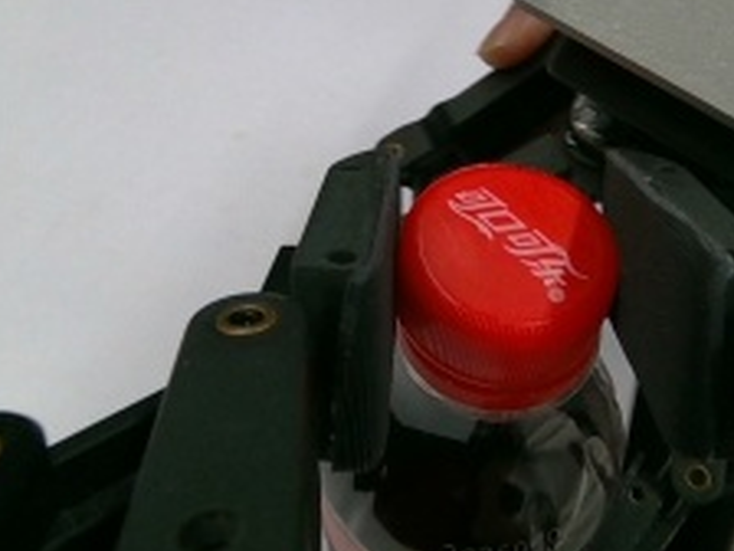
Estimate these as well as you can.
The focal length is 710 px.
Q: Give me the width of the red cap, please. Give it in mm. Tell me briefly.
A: Probably around 27 mm.
